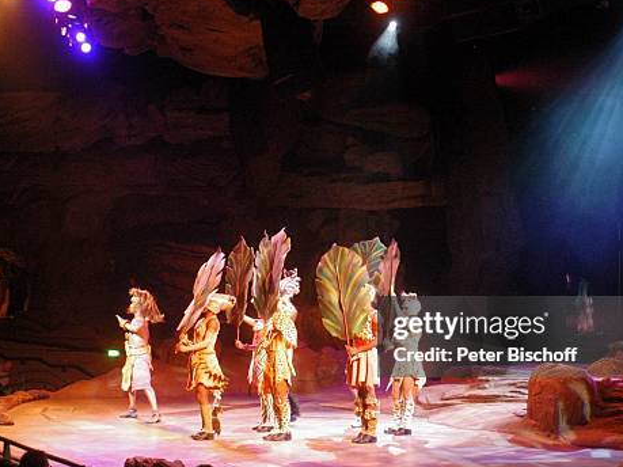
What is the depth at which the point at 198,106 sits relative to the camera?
674 inches

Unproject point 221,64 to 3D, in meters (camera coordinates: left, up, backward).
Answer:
(1.69, 3.19, -14.79)

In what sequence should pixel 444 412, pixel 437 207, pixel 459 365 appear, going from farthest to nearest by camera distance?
pixel 437 207 > pixel 459 365 > pixel 444 412

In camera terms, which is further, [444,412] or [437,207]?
[437,207]

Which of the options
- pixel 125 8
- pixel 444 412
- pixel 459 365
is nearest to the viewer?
pixel 444 412

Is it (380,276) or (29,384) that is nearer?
(380,276)

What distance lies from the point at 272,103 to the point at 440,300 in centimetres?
632

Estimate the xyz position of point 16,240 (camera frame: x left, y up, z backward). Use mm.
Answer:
(6691, -170, -17675)

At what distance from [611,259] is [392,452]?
45.2 feet

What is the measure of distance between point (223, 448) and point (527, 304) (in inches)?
479

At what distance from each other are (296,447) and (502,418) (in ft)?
9.46

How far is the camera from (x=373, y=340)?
8781 mm

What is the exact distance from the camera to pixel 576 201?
792 inches

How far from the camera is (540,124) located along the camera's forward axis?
1922cm

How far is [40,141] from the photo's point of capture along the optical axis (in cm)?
1706

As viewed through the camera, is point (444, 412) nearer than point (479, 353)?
Yes

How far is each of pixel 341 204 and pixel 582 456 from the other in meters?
10.9

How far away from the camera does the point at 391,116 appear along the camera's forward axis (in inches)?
709

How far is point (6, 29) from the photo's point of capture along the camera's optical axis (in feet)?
52.3

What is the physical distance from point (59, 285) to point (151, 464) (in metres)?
11.6

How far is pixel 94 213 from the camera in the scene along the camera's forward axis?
17828 mm

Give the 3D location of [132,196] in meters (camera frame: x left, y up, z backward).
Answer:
(4.24, 0.88, -18.45)

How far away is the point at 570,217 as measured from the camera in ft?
67.4
